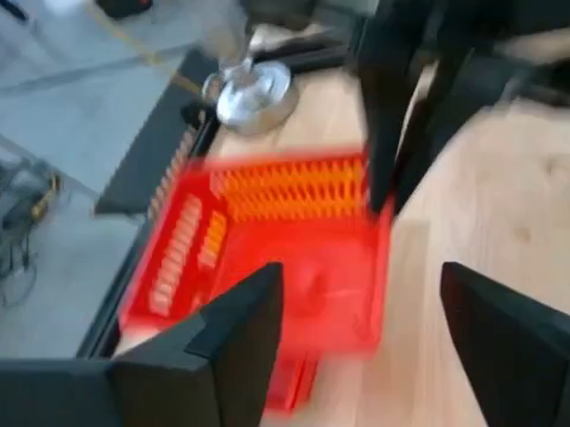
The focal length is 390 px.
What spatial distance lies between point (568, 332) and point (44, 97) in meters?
4.298

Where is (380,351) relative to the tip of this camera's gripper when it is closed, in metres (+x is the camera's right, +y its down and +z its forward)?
(0.063, 0.103, 0.225)

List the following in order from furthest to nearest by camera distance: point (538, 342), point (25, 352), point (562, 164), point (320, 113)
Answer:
1. point (25, 352)
2. point (320, 113)
3. point (562, 164)
4. point (538, 342)

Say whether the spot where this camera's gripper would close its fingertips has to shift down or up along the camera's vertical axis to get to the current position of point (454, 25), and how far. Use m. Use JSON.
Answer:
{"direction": "up", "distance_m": 0.100}

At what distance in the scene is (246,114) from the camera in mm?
571

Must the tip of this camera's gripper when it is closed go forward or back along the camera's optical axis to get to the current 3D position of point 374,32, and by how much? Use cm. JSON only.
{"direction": "forward", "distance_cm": 5.1}

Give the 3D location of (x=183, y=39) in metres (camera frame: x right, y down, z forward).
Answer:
(-0.795, -1.381, 3.155)

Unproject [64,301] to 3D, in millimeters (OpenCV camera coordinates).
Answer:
(-1069, 434, 1989)

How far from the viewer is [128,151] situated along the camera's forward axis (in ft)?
8.207

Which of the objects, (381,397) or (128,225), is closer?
(381,397)

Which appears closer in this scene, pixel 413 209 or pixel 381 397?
pixel 381 397

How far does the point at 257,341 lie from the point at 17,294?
256.8cm

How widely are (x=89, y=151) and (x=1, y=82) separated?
2.405 meters

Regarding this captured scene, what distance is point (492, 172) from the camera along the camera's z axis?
1.251ft

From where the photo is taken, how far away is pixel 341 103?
1.793 ft

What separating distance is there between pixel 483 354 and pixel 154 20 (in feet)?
13.737

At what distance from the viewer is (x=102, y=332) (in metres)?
0.472

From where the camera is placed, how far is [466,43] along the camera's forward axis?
0.523 ft

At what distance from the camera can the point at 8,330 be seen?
6.711 ft

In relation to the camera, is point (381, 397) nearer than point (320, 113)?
Yes

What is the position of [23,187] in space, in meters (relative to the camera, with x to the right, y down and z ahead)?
(-1.768, -0.173, 2.801)

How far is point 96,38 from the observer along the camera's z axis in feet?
13.007

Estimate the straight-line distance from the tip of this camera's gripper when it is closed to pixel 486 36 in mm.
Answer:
127

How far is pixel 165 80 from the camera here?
2870 mm

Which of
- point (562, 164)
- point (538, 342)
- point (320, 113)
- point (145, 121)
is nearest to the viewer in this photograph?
point (538, 342)

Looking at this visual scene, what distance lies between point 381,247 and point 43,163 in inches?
126.52

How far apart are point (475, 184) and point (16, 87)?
15.744 feet
